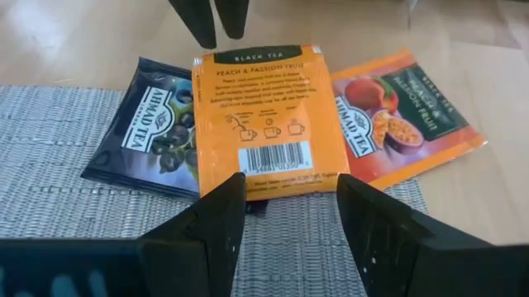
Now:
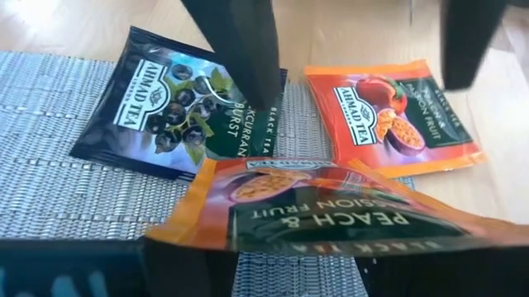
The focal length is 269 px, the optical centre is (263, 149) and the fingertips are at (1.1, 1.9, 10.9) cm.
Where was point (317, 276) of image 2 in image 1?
[323, 291]
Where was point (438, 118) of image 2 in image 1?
[431, 107]
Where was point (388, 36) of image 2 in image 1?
[386, 42]
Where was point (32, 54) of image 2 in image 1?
[45, 87]
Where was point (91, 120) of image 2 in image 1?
[100, 146]
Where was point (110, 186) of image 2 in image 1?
[117, 208]
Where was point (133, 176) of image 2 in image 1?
[139, 199]
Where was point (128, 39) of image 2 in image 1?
[137, 69]
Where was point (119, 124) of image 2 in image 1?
[126, 147]
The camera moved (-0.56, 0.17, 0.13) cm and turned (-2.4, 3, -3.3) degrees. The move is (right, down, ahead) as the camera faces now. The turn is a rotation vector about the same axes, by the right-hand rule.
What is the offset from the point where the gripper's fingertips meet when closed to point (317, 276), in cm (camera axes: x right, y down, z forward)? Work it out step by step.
In image 1: (323, 291)
Lens distortion: small
With the camera's turn undone = (323, 291) rotated by (2.4, -3, 3.3) degrees = (300, 278)
Disparity in x = 300 − 317 = -17 px
Pixels from centre = 300 − 263 = 37 px
Depth = (focal length × move right − pixels from centre × move ahead) ÷ disparity = (269 × (-0.56) − 37 × 0.13) ÷ (-17) = (-150.64 − 4.81) ÷ (-17) = -155.45 ÷ (-17) = 9.1 cm
Right of the camera = (x − centre x) × depth ÷ focal length = (317 − 263) × 9.1 ÷ 269 = 1.8 cm
Down from the camera = (y − centre y) × depth ÷ focal length = (276 − 149) × 9.1 ÷ 269 = 4.3 cm
From the fingertips = (right, down, depth) − fingertips = (1.8, 4.3, 9.1) − (1.1, 1.9, 10.9) = (0.7, 2.4, -1.8) cm
If I closed now, would that point be between the fingertips? maybe
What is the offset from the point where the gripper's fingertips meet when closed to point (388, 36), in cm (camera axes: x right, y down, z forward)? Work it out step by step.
In image 1: (386, 42)
Lens distortion: small
With the camera's turn undone = (386, 42) rotated by (2.4, -3, 3.3) degrees = (377, 38)
Disparity in x = 377 − 388 = -11 px
Pixels from centre = 377 − 263 = 114 px
Depth = (focal length × move right − pixels from centre × move ahead) ÷ disparity = (269 × (-0.56) − 114 × 0.13) ÷ (-11) = (-150.64 − 14.82) ÷ (-11) = -165.46 ÷ (-11) = 15.0 cm
Right of the camera = (x − centre x) × depth ÷ focal length = (388 − 263) × 15.0 ÷ 269 = 7.0 cm
Down from the camera = (y − centre y) × depth ÷ focal length = (36 − 149) × 15.0 ÷ 269 = -6.3 cm
From the fingertips = (right, down, depth) − fingertips = (7.0, -6.3, 15.0) − (1.1, 1.9, 10.9) = (5.9, -8.2, 4.1) cm
If I closed now, would that point be between the fingertips? no
